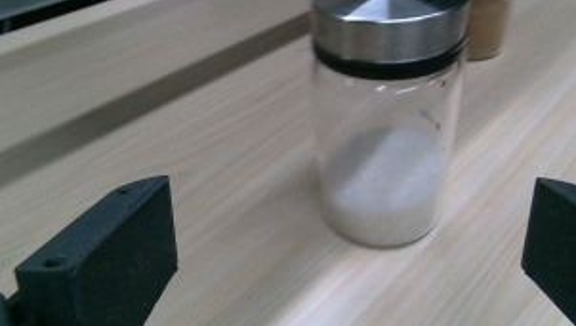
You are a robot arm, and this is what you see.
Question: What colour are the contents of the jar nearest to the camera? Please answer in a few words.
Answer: White or off-white.

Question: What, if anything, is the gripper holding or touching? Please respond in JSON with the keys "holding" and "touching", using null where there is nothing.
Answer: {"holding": null, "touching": null}

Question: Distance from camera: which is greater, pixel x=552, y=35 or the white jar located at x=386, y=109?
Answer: Pixel x=552, y=35.

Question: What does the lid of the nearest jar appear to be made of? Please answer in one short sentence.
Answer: The lid appears to be made of metal.

